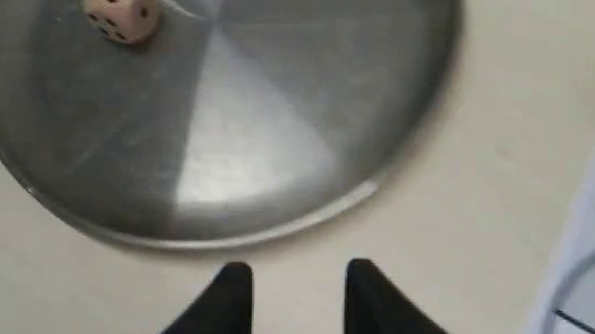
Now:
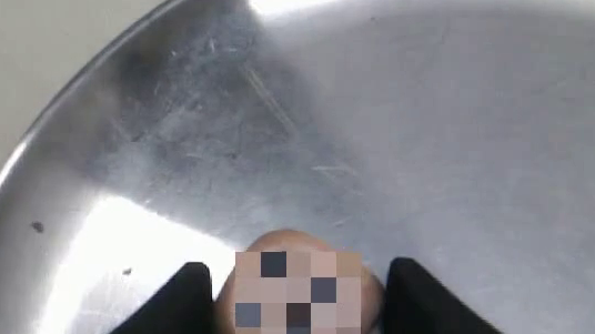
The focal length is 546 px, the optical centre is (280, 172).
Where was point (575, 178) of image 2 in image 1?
out of view
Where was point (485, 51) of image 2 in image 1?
out of view
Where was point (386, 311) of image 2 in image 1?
on the gripper
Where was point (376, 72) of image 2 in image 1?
out of view
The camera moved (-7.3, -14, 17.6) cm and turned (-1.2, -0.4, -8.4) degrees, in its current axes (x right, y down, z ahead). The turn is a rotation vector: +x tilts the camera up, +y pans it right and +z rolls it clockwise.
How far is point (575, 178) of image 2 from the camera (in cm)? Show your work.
In image 1: out of view, so can't triangulate
Depth ≈ 13.9 cm
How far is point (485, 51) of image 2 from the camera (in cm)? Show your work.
In image 1: out of view, so can't triangulate
Depth ≈ 15.6 cm
